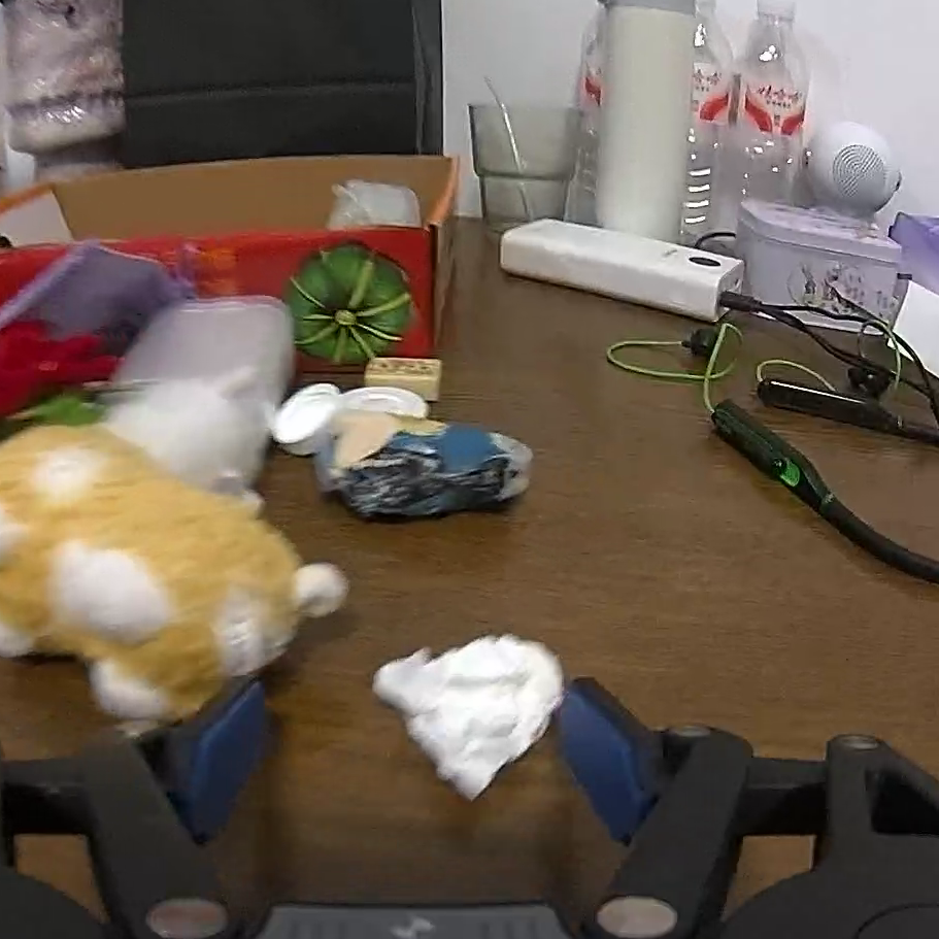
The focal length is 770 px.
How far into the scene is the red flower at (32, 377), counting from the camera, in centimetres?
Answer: Close to 19.9 cm.
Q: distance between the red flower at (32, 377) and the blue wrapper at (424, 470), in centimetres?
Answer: Just about 12.9 cm.
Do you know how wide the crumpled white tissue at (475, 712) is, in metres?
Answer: 0.039 m
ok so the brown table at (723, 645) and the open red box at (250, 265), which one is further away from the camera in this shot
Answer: Looks like the open red box.
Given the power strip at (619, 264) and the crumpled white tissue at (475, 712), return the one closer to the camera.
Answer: Pretty sure it's the crumpled white tissue.
